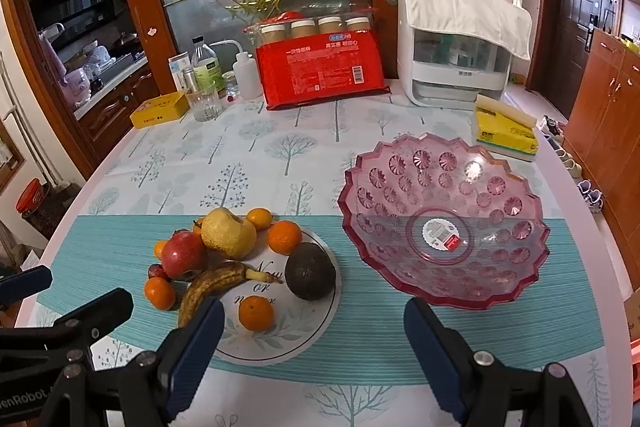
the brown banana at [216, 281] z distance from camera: 32.4 cm.
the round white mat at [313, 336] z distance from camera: 29.6 cm.
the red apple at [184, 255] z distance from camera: 32.0 cm.
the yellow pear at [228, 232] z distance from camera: 32.7 cm.
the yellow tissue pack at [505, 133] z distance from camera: 41.8 cm.
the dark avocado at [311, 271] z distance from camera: 29.5 cm.
